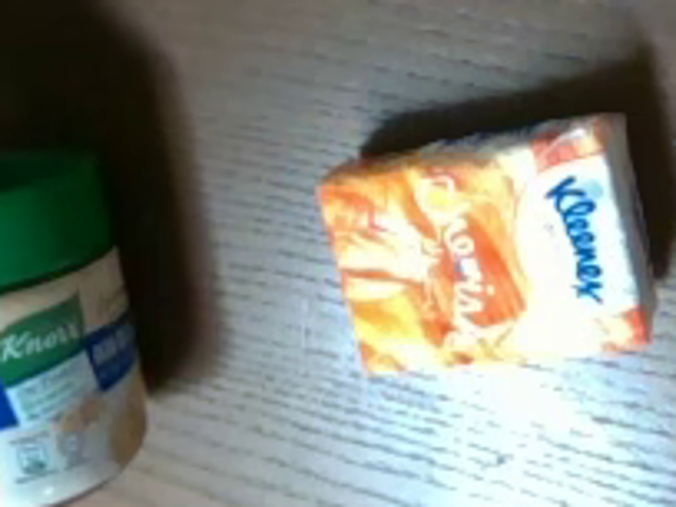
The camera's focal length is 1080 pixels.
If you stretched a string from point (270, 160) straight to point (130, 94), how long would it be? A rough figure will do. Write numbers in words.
Forty-four millimetres.
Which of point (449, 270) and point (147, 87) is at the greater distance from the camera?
Point (147, 87).
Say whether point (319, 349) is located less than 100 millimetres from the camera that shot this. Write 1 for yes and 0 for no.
0
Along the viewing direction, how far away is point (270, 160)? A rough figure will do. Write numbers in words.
Two hundred ninety-four millimetres.
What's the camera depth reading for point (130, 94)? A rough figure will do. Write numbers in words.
Three hundred three millimetres.
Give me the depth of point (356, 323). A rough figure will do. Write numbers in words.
Two hundred sixty-eight millimetres.
